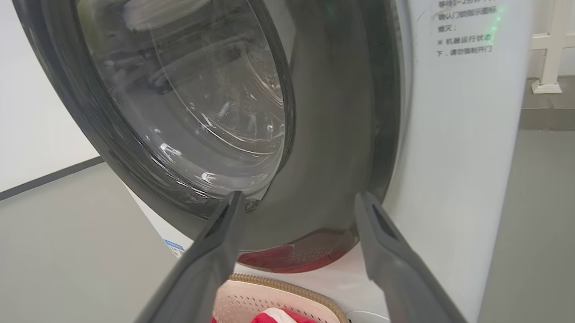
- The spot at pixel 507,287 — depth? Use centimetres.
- 42.3 cm or so.
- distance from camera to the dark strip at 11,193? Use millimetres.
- Looks like 1382 mm.
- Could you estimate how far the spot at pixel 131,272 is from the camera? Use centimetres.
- Somewhere near 70.1 cm.
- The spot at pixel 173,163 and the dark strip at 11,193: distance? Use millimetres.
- Estimated: 1591 mm.
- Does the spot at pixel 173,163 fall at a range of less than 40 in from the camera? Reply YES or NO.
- YES.
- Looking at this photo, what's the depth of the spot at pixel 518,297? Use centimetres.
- 40.9 cm from the camera.
